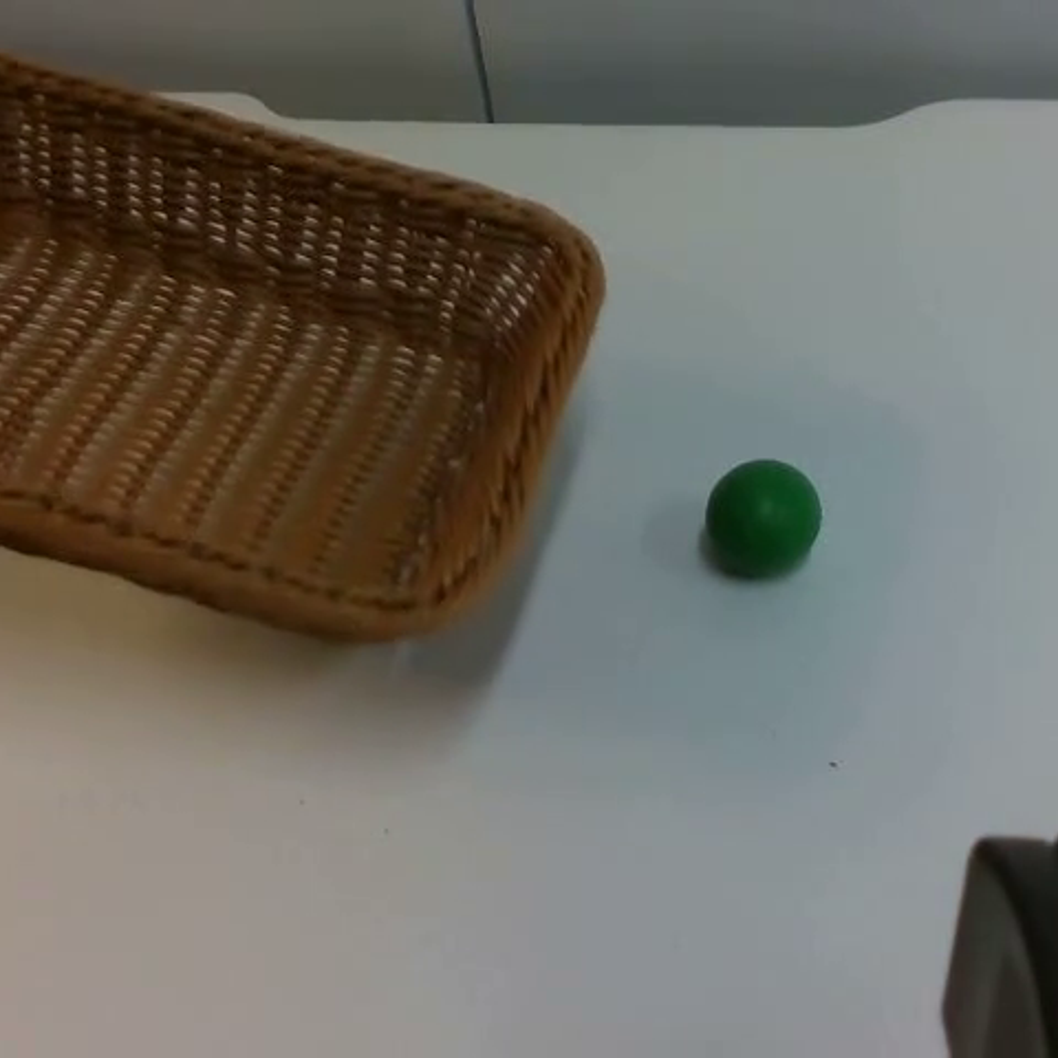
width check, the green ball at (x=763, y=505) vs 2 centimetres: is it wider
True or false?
True.

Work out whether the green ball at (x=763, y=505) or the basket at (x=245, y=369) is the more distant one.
The basket.

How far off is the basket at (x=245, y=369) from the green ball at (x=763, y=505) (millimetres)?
Approximately 241 millimetres.

